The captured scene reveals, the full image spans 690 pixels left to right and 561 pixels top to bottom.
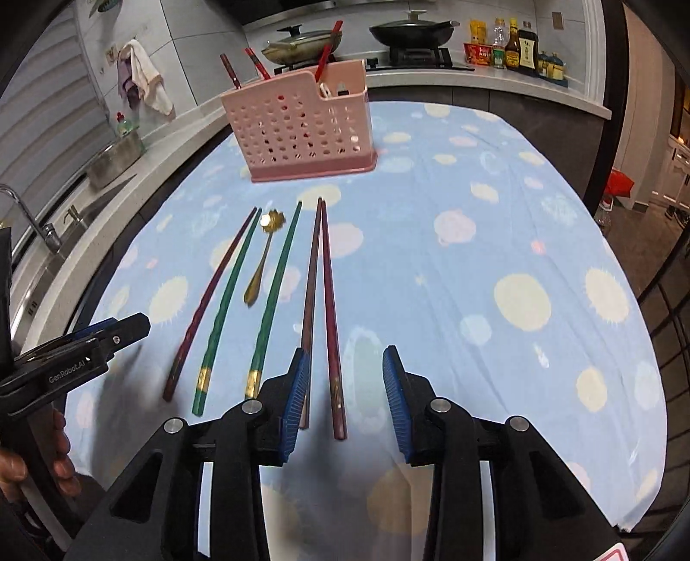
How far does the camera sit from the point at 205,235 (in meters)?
0.30

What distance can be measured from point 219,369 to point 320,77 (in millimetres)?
352

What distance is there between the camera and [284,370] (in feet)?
0.59

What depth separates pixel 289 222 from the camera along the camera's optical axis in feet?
0.92

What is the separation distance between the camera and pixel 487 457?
63mm

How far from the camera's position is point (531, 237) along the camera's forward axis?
0.21 m

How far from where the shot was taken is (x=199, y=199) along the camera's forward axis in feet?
1.19

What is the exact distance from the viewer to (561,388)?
13.0 cm

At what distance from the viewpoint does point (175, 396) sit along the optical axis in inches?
6.90

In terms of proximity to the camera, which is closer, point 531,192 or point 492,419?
point 492,419

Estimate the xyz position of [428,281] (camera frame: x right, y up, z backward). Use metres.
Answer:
(0.064, 0.007, -0.203)

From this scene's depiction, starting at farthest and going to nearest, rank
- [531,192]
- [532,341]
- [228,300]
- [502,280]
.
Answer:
1. [531,192]
2. [228,300]
3. [502,280]
4. [532,341]

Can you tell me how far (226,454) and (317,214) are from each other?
253 mm

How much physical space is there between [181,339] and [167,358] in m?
0.02

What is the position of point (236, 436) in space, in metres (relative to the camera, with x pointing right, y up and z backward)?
(-0.031, -0.042, -0.063)

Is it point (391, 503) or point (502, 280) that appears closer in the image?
point (391, 503)

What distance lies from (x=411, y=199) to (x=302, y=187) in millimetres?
139

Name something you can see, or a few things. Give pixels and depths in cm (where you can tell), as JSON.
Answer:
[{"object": "pink holder", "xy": [301, 129], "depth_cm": 28.0}, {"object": "gold spoon", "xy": [263, 255], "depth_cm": 25.4}, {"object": "gas hob", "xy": [405, 56]}, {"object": "hand towel", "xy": [144, 82]}, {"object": "metal colander", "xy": [114, 157]}, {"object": "desk", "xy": [495, 225], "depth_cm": 22.8}]
